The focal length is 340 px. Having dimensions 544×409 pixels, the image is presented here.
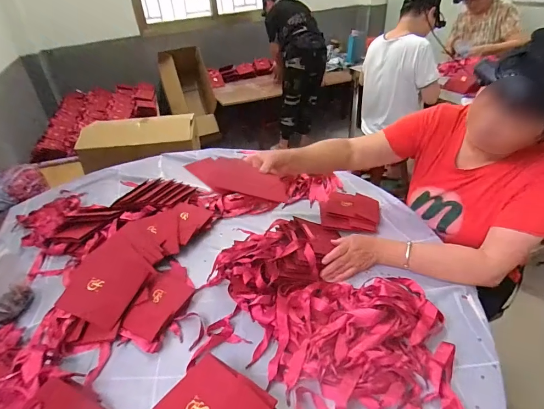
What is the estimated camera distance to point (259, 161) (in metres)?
0.779

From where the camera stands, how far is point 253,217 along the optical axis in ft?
3.235

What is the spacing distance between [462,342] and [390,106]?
128.9cm

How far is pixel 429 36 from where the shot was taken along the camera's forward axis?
5.251 feet

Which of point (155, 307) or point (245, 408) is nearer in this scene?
point (245, 408)

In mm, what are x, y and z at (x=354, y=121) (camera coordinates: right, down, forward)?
(600, -610, 2512)

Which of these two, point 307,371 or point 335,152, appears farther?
point 335,152

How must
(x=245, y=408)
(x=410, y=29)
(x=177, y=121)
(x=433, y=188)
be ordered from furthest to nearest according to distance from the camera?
(x=177, y=121) → (x=410, y=29) → (x=433, y=188) → (x=245, y=408)

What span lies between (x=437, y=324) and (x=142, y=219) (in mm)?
741

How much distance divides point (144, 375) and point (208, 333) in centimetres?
13.2

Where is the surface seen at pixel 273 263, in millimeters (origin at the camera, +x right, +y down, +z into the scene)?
(1, 126, 726)

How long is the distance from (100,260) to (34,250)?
301mm

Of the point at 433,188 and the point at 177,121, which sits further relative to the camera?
the point at 177,121

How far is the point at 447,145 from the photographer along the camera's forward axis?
84.0 cm

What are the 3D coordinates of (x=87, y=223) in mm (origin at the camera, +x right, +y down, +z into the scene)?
(-513, 53, 926)

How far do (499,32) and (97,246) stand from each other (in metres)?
2.723

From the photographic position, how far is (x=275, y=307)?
0.667m

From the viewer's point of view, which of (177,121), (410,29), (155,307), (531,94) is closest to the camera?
(531,94)

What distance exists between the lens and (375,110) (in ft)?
5.719

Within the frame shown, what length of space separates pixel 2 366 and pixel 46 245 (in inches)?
14.95

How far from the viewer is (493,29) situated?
229.8 centimetres

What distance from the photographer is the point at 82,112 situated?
239.6 cm

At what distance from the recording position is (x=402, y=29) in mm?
1588
